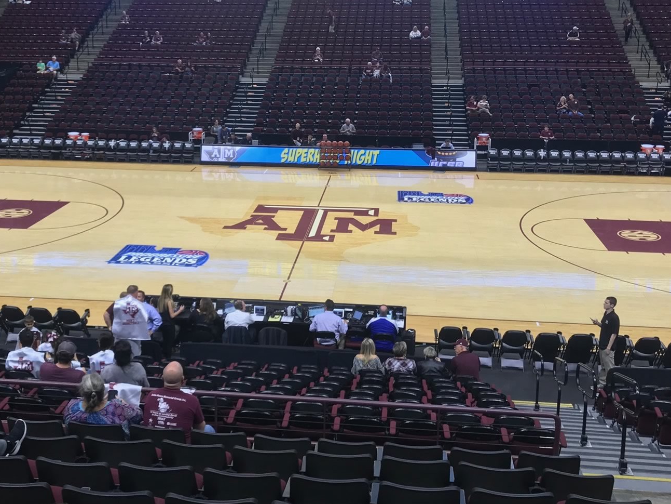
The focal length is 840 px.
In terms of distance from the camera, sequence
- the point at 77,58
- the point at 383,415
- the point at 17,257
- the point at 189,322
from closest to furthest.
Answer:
the point at 383,415
the point at 189,322
the point at 17,257
the point at 77,58

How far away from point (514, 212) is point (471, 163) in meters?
6.56

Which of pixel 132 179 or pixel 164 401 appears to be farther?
pixel 132 179

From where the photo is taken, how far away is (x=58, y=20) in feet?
127

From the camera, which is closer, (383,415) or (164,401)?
(164,401)

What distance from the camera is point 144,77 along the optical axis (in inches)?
1362

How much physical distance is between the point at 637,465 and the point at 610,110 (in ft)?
81.4

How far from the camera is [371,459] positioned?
21.4 feet

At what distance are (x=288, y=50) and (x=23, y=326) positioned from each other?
2437 centimetres

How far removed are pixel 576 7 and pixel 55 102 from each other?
910 inches

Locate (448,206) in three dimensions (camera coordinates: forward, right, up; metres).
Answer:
(24.29, 3.25, 1.33)

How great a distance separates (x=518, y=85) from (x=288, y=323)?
74.1 ft

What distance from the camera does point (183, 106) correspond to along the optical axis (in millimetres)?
32779

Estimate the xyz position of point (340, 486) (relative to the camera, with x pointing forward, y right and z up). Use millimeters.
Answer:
(5466, 27, -1512)

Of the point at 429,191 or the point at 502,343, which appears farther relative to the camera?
the point at 429,191

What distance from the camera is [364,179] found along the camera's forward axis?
2797 centimetres

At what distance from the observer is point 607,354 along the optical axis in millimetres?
13398

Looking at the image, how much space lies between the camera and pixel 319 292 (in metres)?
16.8

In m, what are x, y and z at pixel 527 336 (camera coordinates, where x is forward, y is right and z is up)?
(14.04, 3.16, -1.39)

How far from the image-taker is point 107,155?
3071 centimetres

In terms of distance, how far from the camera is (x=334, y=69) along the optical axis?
34.5 metres

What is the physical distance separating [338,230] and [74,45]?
71.7ft

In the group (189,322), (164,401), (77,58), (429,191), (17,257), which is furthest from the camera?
(77,58)
